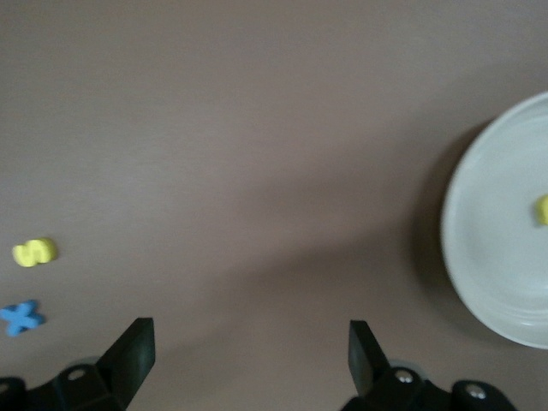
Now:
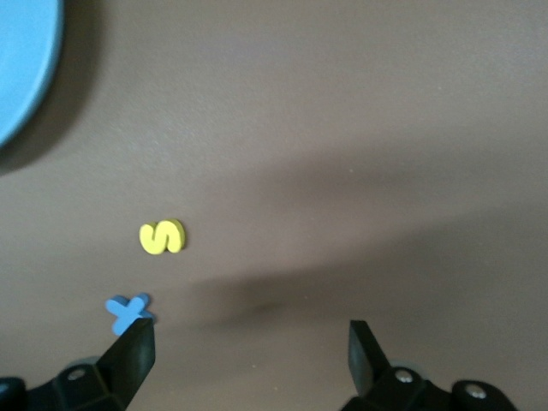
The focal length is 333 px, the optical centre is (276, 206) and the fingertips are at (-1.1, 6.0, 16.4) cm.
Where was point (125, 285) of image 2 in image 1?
[9, 294]
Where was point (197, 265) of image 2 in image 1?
[68, 271]
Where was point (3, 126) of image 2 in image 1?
out of view
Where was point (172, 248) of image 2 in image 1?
[44, 260]
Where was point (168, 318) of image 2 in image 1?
[53, 317]
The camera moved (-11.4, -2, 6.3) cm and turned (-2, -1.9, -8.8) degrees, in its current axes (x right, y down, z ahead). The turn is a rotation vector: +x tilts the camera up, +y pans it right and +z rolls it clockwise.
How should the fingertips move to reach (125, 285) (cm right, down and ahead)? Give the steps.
In image 1: (9, 294)
Lens distortion: small
With the camera's turn undone = (9, 294) rotated by (2, 1.9, 8.8) degrees = (19, 240)
Disparity in x = 19 - 125 = -106 px
Pixels from centre = 19 - 276 = -257 px
Depth = (focal length * move right - pixels from centre * move ahead) / disparity = (333 * (-11.4) - (-257) * 6.3) / (-106) = (-3796.2 - (-1619.1)) / (-106) = -2177.1 / (-106) = 20.5 cm
Right of the camera = (x - centre x) * depth / focal length = (125 - 276) * 20.5 / 333 = -9.3 cm
Down from the camera = (y - centre y) * depth / focal length = (285 - 206) * 20.5 / 333 = 4.9 cm
Offset = (right, down, depth) - fingertips = (-9.3, 4.9, 20.5) - (-1.1, 6.0, 16.4) = (-8.2, -1.1, 4.1) cm
Between the fingers? no
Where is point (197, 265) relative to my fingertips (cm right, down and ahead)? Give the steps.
In image 1: (68, 271)
Lens distortion: small
With the camera's turn undone = (68, 271) rotated by (2, 1.9, 8.8) degrees = (78, 227)
Disparity in x = 78 - 197 = -119 px
Pixels from centre = 78 - 276 = -198 px
Depth = (focal length * move right - pixels from centre * move ahead) / disparity = (333 * (-11.4) - (-198) * 6.3) / (-119) = (-3796.2 - (-1247.4)) / (-119) = -2548.8 / (-119) = 21.4 cm
Right of the camera = (x - centre x) * depth / focal length = (197 - 276) * 21.4 / 333 = -5.1 cm
Down from the camera = (y - centre y) * depth / focal length = (265 - 206) * 21.4 / 333 = 3.8 cm
Offset = (right, down, depth) - fingertips = (-5.1, 3.8, 21.4) - (-1.1, 6.0, 16.4) = (-4.0, -2.2, 5.0) cm
Between the fingers? no
